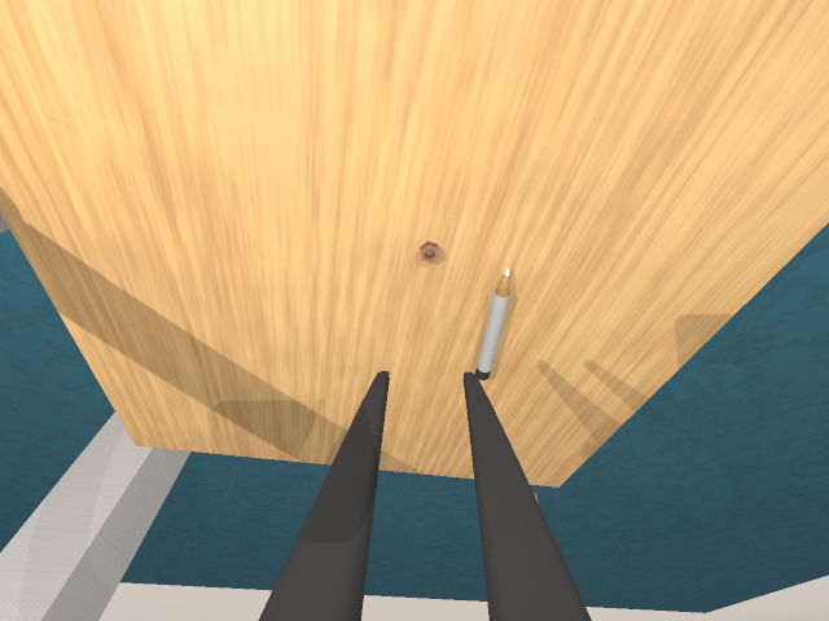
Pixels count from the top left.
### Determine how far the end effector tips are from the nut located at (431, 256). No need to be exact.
13 cm from the fingertips.

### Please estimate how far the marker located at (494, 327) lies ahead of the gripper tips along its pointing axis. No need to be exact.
Something like 12 cm.

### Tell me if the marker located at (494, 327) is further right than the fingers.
Yes

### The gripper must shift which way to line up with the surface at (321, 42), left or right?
Should be left.

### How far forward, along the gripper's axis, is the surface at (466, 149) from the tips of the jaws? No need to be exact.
It's 13 cm.

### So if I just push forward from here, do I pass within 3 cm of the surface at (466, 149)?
No

